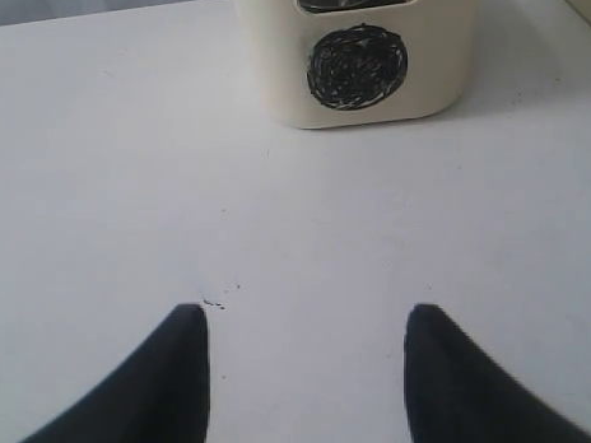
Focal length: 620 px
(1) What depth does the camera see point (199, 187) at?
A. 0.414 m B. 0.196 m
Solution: A
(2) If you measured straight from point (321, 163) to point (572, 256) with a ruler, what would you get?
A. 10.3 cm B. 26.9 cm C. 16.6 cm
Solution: C
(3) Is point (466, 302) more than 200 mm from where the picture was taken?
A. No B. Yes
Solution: B
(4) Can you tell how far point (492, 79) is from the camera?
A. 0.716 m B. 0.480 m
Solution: B
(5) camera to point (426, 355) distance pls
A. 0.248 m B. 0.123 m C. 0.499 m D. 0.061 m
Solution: B
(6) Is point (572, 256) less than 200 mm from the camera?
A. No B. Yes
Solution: A
